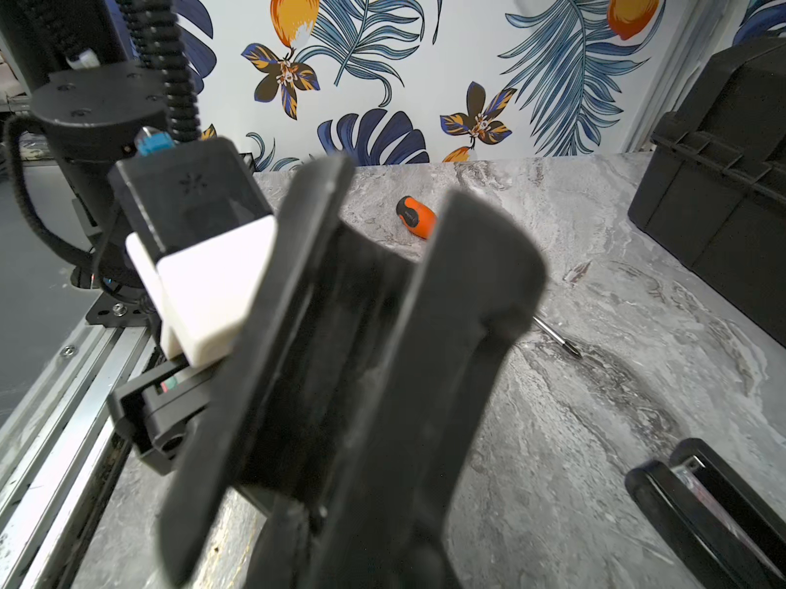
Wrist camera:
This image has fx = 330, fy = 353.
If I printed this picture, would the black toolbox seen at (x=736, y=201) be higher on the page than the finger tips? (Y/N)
Y
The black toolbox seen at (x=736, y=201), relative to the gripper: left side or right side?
right
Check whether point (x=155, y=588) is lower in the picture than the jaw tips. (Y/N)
Y
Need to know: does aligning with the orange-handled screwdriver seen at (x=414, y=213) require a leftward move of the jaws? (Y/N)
N
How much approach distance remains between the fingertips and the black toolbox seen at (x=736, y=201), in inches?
approx. 9.6 in
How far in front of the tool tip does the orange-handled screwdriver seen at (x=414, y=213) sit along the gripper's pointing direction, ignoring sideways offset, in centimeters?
approx. 35.1 cm
